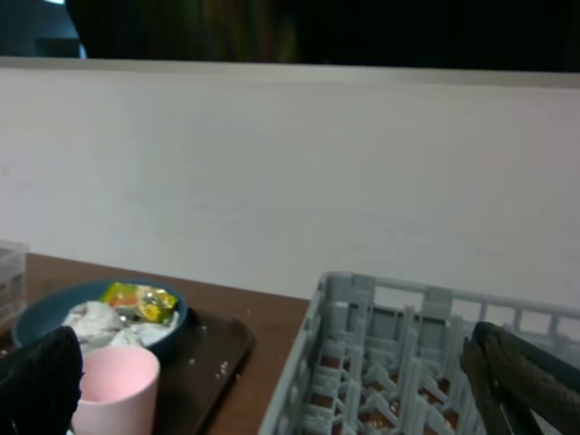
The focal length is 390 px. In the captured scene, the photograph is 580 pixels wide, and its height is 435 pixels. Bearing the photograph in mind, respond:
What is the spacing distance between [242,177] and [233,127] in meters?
0.080

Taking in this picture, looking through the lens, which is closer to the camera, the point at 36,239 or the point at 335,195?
the point at 335,195

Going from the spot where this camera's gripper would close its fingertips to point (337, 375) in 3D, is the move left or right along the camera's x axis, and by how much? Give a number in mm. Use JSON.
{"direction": "right", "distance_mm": 61}

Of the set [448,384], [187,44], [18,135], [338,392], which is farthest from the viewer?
[18,135]

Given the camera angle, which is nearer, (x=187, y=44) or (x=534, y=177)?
(x=534, y=177)

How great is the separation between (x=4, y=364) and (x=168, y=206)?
0.625 meters

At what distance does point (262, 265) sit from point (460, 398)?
35.1 cm

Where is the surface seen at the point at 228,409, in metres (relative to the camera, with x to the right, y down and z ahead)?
(-0.065, 0.204, 0.413)

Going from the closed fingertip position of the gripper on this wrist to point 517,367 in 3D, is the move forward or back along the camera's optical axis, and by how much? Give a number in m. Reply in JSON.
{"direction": "back", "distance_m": 0.019}

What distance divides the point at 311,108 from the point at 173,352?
39.5 centimetres

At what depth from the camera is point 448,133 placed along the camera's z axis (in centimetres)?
56.8

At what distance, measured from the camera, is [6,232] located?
753mm

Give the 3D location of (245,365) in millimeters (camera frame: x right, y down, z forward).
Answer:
(-55, 184, 485)

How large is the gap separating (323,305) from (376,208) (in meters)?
0.185

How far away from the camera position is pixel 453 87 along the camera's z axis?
21.87 inches

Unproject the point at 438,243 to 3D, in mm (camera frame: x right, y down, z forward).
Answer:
(223, 39, 606)

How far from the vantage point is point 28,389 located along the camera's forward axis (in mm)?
74

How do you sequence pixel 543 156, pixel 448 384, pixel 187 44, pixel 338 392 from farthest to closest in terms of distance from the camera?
pixel 187 44
pixel 543 156
pixel 448 384
pixel 338 392

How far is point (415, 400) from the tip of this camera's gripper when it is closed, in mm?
340

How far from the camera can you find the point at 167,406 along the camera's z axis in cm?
40.4

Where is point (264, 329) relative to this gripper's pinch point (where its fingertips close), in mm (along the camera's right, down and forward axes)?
(-32, 127, 472)

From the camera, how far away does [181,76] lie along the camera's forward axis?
2.022ft

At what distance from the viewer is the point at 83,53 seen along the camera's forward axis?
65.8 centimetres

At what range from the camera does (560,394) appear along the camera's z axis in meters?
0.067

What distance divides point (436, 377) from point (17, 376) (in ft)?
1.591

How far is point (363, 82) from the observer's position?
1.883ft

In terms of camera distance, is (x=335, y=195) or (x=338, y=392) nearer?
(x=338, y=392)
